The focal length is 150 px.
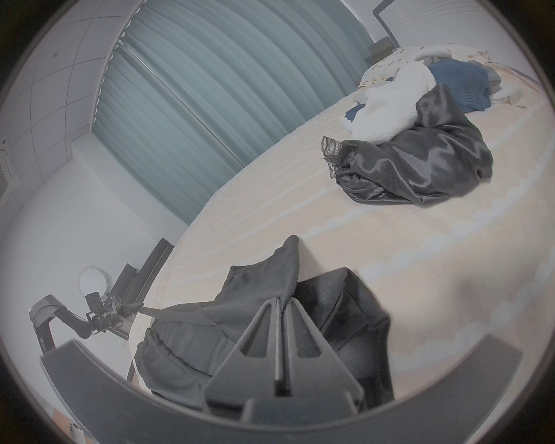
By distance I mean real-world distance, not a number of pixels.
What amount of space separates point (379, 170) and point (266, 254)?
0.624 feet

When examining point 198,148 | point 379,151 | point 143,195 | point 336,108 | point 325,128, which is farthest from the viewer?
point 143,195

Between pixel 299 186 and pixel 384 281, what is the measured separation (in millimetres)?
253

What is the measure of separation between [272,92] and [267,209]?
4.150 ft

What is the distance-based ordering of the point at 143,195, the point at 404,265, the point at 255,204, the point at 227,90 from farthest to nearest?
the point at 143,195
the point at 227,90
the point at 255,204
the point at 404,265

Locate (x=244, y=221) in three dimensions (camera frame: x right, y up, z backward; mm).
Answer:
(-85, 1, -392)

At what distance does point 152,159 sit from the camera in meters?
1.539

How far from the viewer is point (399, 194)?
5.09 inches

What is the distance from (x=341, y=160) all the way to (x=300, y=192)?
12.1 centimetres

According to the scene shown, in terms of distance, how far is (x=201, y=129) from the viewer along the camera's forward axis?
1.283 m

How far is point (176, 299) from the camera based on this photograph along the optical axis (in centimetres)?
37.1

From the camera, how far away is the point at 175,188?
185.6 centimetres

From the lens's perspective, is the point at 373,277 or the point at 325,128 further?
the point at 325,128

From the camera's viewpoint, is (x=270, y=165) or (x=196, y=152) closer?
(x=270, y=165)

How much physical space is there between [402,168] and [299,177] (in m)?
0.243

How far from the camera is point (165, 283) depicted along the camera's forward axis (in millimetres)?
561

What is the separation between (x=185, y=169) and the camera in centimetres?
163.3

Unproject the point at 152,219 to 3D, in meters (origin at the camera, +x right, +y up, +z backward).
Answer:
(-1.940, 0.049, -1.920)

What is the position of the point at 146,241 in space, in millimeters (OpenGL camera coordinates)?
(-1983, -284, -1813)

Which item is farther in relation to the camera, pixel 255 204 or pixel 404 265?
pixel 255 204

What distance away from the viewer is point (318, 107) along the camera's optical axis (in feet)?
3.545

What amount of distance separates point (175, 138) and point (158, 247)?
1.551 metres

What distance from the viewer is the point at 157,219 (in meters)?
1.981
